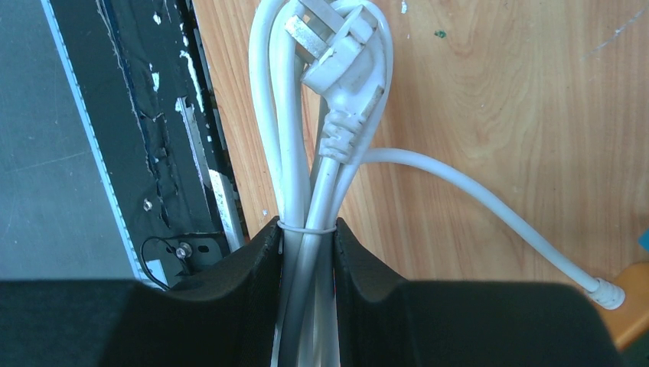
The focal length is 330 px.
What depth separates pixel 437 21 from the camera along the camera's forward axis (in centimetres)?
17.9

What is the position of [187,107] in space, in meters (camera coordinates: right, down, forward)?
(-0.102, -0.057, 0.250)

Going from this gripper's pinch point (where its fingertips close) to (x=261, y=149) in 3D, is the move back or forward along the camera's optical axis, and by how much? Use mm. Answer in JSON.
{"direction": "forward", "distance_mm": 87}

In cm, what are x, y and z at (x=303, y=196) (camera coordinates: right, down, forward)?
(-0.6, 0.5, 11.9)

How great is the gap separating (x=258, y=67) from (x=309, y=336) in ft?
0.335

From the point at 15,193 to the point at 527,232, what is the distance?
0.466 m

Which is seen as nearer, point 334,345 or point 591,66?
point 334,345

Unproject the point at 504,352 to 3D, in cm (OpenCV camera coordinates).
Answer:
(1.7, 1.6, 3.0)

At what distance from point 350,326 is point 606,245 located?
0.183 m

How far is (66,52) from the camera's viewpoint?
270mm

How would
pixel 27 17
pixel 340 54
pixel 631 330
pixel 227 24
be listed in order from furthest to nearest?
pixel 27 17, pixel 227 24, pixel 631 330, pixel 340 54

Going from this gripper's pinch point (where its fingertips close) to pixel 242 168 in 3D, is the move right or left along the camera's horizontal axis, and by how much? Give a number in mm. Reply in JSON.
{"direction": "left", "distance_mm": 53}

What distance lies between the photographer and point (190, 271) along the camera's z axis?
0.285 metres

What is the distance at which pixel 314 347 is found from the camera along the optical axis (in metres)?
0.126

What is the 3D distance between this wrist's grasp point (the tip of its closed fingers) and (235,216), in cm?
13.1

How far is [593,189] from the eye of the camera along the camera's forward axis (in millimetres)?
176

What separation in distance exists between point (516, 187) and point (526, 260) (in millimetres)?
46

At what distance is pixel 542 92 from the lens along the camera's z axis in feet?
0.564

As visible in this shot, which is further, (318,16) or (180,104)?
(180,104)

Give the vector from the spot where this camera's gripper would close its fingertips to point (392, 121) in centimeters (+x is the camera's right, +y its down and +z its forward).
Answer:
(4.9, -5.7, 5.2)

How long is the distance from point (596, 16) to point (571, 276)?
137mm

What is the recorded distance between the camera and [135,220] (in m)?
0.295

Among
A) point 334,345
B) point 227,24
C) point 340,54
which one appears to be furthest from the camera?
point 227,24

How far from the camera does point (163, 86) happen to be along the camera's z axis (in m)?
0.250

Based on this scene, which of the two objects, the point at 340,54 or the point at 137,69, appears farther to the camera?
the point at 137,69

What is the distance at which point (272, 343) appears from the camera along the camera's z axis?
12.0 cm

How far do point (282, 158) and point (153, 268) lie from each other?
0.250m
